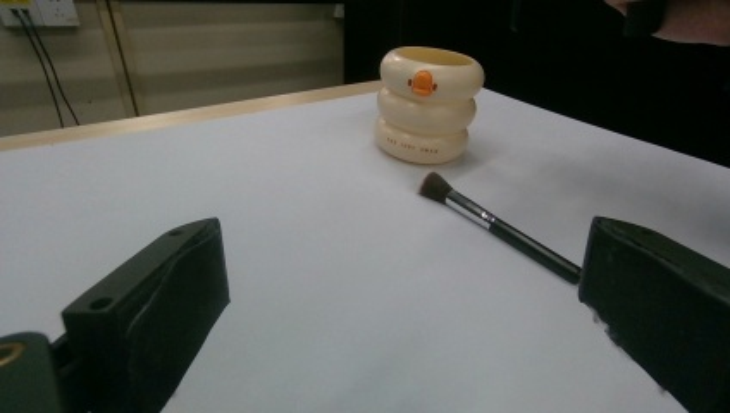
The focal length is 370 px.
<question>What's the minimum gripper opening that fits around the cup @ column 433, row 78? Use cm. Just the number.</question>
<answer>10</answer>
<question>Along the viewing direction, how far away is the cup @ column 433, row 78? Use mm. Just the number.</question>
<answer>330</answer>
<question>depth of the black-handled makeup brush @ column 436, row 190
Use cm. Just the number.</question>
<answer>32</answer>
